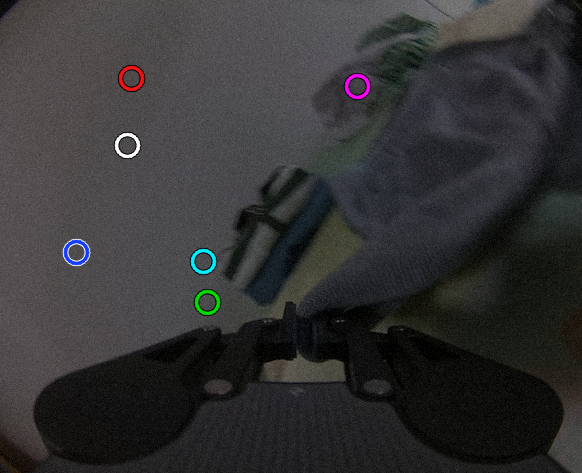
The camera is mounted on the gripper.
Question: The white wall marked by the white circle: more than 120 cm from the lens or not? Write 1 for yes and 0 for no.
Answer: 0

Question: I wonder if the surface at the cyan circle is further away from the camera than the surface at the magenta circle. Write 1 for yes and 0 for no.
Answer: 1

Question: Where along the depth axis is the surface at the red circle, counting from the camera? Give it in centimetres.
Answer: 47.2 cm

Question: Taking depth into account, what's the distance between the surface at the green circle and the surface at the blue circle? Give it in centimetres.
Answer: 38.5 cm

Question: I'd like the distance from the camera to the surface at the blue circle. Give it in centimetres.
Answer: 52.6 cm

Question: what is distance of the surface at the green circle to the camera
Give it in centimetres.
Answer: 64.3 cm

